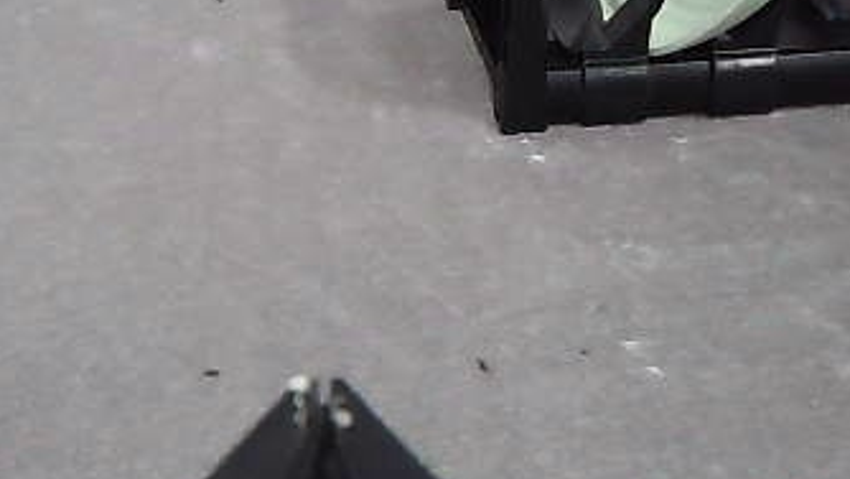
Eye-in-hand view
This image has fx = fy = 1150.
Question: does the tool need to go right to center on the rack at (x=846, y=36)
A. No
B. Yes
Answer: B.

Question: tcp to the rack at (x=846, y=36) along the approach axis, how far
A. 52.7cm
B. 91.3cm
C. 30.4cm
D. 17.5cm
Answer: C.

